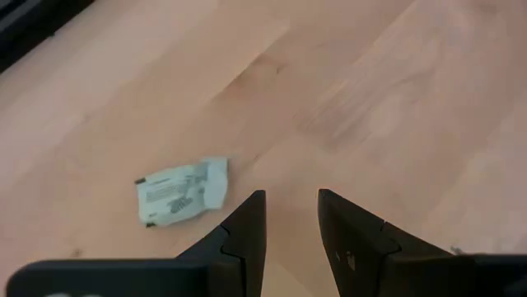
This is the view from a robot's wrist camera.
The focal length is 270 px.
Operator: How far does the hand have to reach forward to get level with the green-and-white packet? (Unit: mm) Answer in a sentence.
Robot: The along-axis distance from the fingertips to the green-and-white packet works out to 37 mm.
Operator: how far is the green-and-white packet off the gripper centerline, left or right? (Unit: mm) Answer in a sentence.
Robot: Measured left/right from the fingertips, the green-and-white packet sits 57 mm left.
